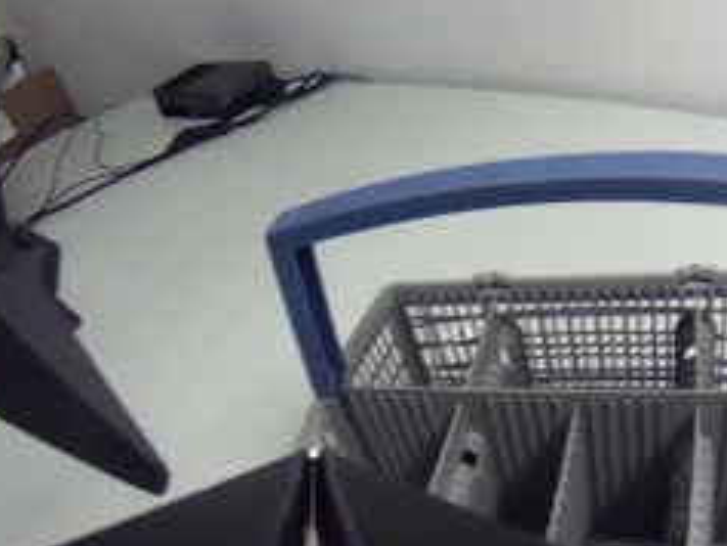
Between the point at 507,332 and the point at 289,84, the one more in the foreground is the point at 507,332.
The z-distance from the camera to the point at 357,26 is 975 mm.
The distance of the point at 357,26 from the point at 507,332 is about 757 mm.
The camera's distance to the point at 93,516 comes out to 452 mm.
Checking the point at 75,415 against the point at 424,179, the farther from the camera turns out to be the point at 424,179.
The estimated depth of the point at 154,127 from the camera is 1208 mm.
